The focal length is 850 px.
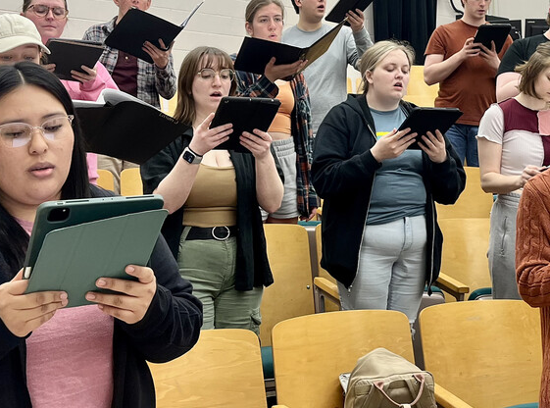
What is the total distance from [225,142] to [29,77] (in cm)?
106

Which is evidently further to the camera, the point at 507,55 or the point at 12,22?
the point at 507,55

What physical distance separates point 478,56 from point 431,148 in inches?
50.2

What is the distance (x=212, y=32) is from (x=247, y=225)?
4.96 m

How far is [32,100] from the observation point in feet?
4.24

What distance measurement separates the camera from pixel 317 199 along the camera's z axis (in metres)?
3.57

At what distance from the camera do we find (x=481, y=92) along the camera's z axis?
3778mm

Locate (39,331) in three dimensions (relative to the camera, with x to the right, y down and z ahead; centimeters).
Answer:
(-33, 18, 127)

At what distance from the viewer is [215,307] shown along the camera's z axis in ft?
8.24

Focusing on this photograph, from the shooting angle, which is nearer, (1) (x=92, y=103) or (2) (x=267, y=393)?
(1) (x=92, y=103)

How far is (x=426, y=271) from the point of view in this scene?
9.16 feet

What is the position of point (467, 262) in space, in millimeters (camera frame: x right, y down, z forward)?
(771, 236, 3383)

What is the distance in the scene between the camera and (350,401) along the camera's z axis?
2.24 meters

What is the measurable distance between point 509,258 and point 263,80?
1.08m

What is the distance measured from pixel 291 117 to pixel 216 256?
1159 mm

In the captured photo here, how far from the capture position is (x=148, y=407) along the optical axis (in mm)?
1360

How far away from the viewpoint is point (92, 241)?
3.56ft

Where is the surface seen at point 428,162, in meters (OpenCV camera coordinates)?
(0.50, -0.13, 2.74)

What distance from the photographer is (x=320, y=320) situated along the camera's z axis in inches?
95.2

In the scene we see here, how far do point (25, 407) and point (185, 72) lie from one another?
1.58 m

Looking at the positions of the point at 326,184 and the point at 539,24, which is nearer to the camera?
the point at 326,184

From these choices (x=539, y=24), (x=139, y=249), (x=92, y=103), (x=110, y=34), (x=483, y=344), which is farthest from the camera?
(x=539, y=24)

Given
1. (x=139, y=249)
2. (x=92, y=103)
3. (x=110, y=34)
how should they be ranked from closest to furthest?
(x=139, y=249), (x=92, y=103), (x=110, y=34)
